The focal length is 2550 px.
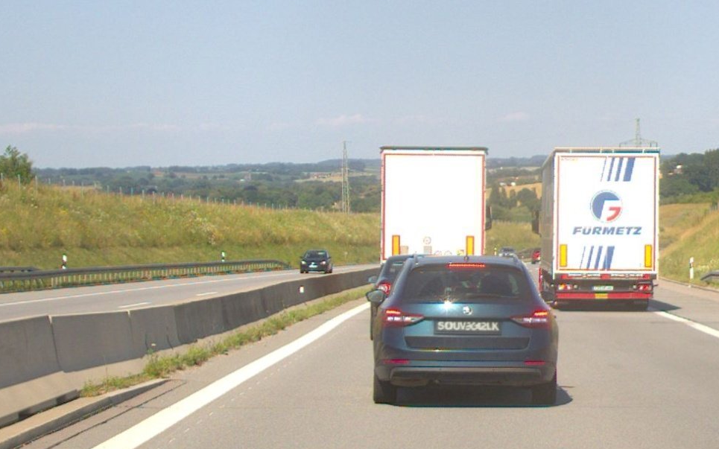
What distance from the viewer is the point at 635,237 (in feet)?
199

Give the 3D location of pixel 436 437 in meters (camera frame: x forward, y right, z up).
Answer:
(20.20, 0.61, -1.67)

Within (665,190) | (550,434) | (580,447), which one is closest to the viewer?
(580,447)

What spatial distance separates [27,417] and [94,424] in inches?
47.4

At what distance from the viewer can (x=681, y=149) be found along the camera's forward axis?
6056cm

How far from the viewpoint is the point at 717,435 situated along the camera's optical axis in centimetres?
2057

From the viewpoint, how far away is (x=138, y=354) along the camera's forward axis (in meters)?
28.2

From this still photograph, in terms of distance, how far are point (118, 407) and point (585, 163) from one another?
38.2 m

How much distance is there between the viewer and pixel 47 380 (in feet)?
72.1

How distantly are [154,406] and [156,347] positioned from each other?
620 cm

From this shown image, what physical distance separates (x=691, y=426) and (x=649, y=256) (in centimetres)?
3897

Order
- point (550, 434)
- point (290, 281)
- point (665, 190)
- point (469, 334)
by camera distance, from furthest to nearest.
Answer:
point (665, 190)
point (290, 281)
point (469, 334)
point (550, 434)

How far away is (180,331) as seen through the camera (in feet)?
106

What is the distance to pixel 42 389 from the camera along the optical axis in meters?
21.5

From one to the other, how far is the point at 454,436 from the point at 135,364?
26.0ft

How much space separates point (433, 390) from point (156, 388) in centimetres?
390

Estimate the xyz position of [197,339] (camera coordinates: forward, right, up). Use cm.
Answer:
(3363, -213, -150)

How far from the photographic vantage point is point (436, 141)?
61.2 metres

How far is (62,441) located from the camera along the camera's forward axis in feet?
63.1

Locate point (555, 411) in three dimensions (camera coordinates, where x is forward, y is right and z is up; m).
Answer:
(23.48, 1.81, -1.71)

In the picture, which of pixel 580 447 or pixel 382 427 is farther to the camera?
pixel 382 427

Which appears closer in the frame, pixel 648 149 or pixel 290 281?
pixel 290 281

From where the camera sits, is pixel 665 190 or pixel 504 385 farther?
pixel 665 190
